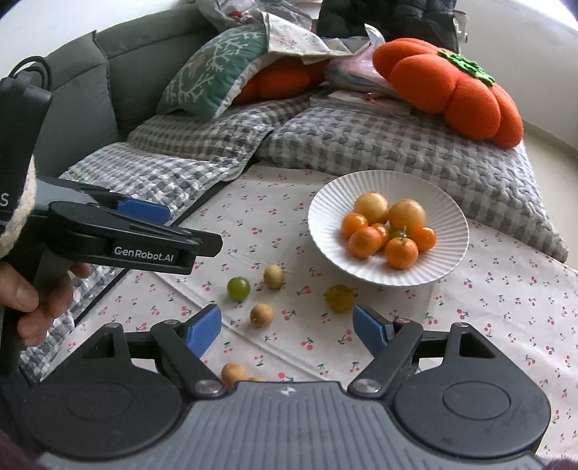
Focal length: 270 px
> For a person standing opposite the camera and facing it, which side of the green grape at (238, 288) is the yellow-green fruit at (339, 298) on from their point of view, left or right?
left
> A curtain drawn sideways across the camera's view hides the yellow-green fruit at (339, 298) sooner than the green grape at (238, 288). Was it drawn from the right or left?
right
